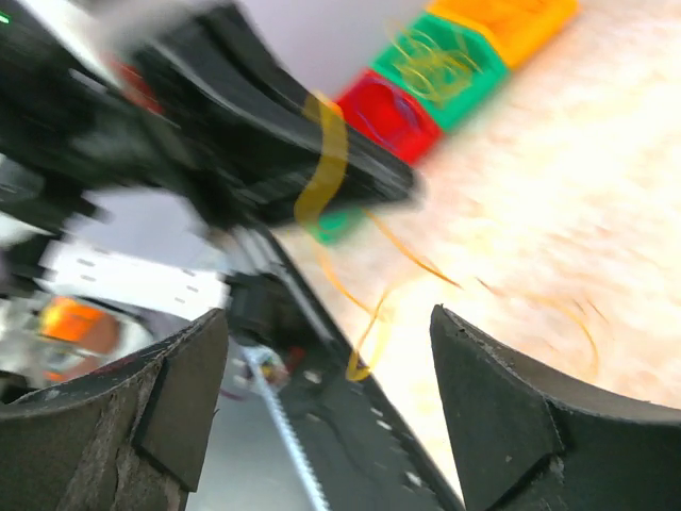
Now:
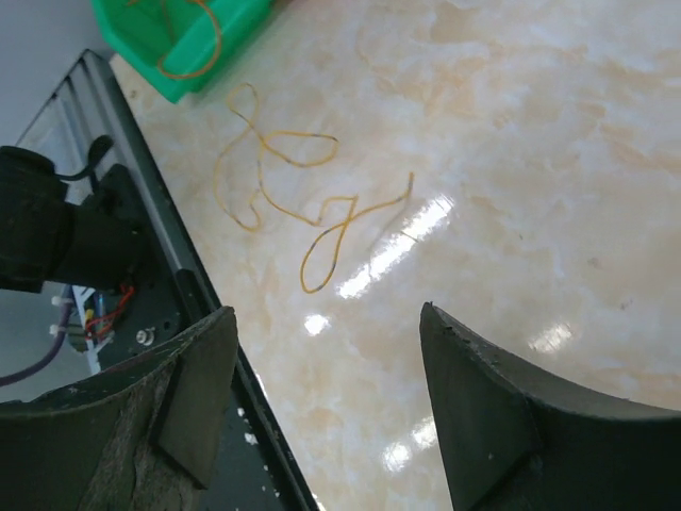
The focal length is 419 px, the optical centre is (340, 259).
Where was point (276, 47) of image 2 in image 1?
[382, 215]
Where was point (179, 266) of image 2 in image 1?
[330, 336]
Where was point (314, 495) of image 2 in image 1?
[428, 448]
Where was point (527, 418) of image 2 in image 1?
on the gripper
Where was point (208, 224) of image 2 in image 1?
[347, 311]
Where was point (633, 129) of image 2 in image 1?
[565, 259]
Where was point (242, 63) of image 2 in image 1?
[361, 223]
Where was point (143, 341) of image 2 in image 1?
[313, 378]
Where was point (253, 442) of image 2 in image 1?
[389, 426]
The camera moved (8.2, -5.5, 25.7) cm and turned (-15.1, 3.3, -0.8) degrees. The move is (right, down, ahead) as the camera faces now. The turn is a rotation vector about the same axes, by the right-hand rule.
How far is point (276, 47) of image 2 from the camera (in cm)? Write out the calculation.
Same point in image 1: (382, 215)
Lens distortion: small
Without the rotation = (382, 215) rotated by (15.1, -3.3, 0.8) degrees = (361, 98)
Shift in x = 361 − 276 = 85 px
Pixels from centre = 361 − 340 = 21 px
Depth = (focal length × move right − pixels from centre × move ahead) / shift = (419 × 8.2 − 21 × 25.7) / 85 = (3435.8 − 539.7) / 85 = 2896.1 / 85 = 34.1 cm
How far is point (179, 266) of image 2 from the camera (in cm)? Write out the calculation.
Same point in image 1: (330, 336)
Lens distortion: small
Without the rotation = (330, 336) rotated by (15.1, -3.3, 0.8) degrees = (306, 224)
Shift in x = 306 − 179 = 127 px
Pixels from centre = 306 − 340 = -34 px
Depth = (focal length × move right − pixels from centre × move ahead) / shift = (419 × 8.2 − (-34) × 25.7) / 127 = (3435.8 − (-873.8)) / 127 = 4309.6 / 127 = 33.9 cm
